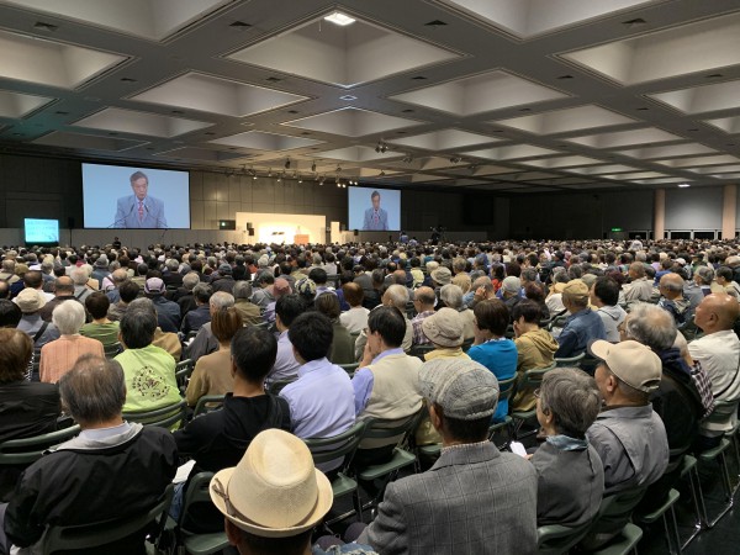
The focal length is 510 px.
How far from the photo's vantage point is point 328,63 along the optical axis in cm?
891

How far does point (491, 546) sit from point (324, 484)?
558mm

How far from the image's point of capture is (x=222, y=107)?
11.3 meters

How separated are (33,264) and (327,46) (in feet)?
21.8

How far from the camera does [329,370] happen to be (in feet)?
9.20

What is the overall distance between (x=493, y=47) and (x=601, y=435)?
6.65 metres

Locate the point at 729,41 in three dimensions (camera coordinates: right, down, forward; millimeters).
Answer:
(5584, -3668, 7898)

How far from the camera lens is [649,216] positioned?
3147cm

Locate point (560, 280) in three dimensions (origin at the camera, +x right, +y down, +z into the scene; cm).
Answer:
(278, 5, 742)

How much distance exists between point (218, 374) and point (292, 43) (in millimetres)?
6962

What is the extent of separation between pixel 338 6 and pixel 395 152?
11221mm

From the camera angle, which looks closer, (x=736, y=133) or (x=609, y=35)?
(x=609, y=35)

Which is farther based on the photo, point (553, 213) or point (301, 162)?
point (553, 213)

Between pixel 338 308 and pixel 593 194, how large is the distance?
3310 cm

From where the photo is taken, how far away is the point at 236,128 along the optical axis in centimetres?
1324

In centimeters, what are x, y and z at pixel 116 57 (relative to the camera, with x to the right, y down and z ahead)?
(-398, -346, 799)

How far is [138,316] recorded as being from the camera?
3164 millimetres

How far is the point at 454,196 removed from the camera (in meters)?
34.1

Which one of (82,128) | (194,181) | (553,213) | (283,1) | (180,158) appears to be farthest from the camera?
(553,213)

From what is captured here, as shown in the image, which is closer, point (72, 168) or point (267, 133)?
point (267, 133)

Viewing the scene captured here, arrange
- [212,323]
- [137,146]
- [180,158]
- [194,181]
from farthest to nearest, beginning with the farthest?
[194,181], [180,158], [137,146], [212,323]

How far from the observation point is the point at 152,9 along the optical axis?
274 inches

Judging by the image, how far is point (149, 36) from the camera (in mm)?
6918
